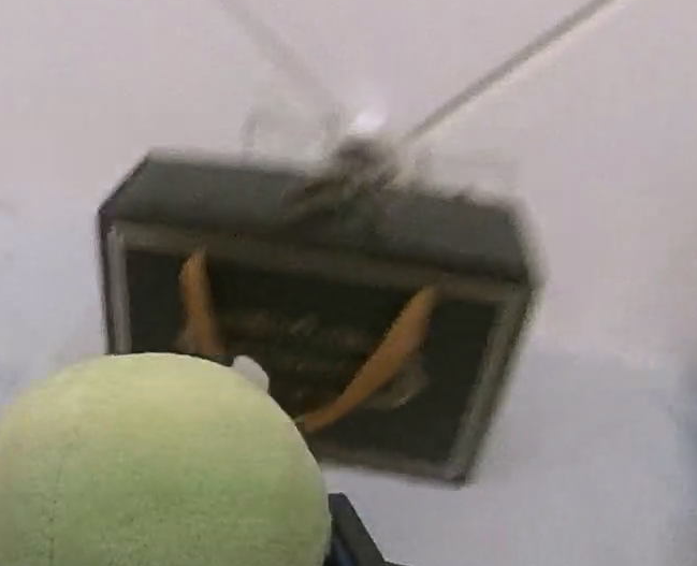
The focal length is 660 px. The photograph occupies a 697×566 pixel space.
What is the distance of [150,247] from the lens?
15.39 inches

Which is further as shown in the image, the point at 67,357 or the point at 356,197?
the point at 67,357

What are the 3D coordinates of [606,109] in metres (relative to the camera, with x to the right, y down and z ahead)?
(0.233, -0.148, 0.537)

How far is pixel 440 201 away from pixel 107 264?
0.23 m

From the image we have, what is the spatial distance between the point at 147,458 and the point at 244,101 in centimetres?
53.4

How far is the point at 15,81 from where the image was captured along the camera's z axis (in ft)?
1.95

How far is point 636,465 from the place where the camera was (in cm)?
51.9

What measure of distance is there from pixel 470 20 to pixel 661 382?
38.7cm

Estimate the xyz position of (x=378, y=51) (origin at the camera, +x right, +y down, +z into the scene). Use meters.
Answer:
(0.034, -0.195, 0.545)

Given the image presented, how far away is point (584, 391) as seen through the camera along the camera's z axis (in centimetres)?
59.6

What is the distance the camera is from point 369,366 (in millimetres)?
406

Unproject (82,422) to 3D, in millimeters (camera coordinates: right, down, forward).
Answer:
(-38, 20, 89)

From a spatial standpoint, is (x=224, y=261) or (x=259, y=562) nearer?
(x=259, y=562)

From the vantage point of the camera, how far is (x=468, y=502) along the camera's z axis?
46.5 centimetres

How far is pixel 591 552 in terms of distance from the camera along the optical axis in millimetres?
436

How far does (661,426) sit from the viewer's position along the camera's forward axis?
1.856ft

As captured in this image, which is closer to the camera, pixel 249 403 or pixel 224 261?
pixel 249 403

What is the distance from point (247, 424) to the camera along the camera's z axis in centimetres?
9.4

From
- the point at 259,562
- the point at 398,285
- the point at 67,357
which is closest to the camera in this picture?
the point at 259,562

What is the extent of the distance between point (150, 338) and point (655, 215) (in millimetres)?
461

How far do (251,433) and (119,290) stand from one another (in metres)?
0.35

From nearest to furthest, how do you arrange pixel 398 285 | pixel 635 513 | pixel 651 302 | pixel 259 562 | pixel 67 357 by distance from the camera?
pixel 259 562, pixel 398 285, pixel 635 513, pixel 67 357, pixel 651 302

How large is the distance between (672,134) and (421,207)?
27.9 cm
